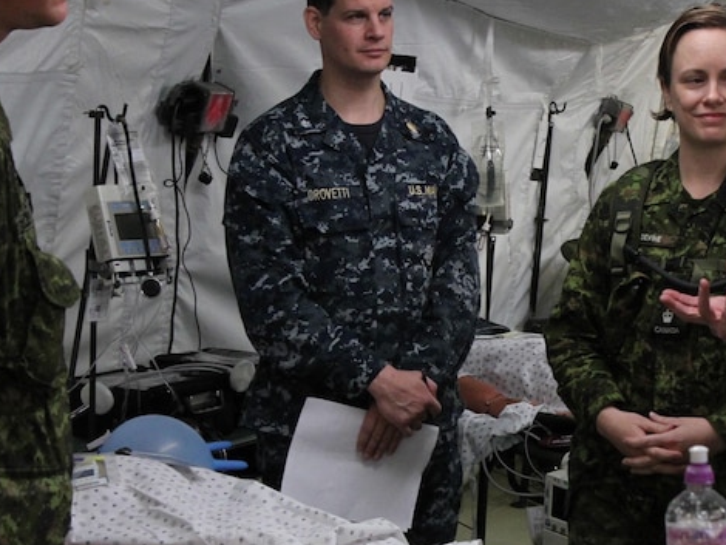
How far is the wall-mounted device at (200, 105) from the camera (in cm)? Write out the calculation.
Endpoints: (154, 108), (234, 108)
Real size ≈ 26.6 cm
Size in pixels = 234 - 154 = 80 px
Focal length ≈ 1290 px
Depth = focal length * real size / size in pixels = 1290 * 26.6 / 80 = 428.9 cm
